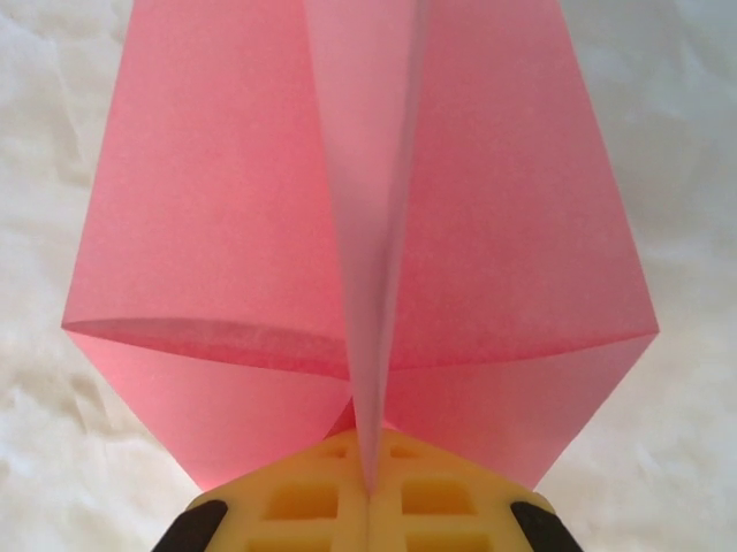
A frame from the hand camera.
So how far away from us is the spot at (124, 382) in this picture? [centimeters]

The spot at (124, 382) sits about 10.1 cm away.

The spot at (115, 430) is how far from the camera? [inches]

6.0 in from the camera.

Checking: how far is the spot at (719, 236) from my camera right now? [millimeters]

Depth: 132 mm.

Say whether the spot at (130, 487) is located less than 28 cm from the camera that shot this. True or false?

true

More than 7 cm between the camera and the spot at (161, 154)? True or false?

true

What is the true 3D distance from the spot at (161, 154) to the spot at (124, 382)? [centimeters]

Around 5.3 cm.

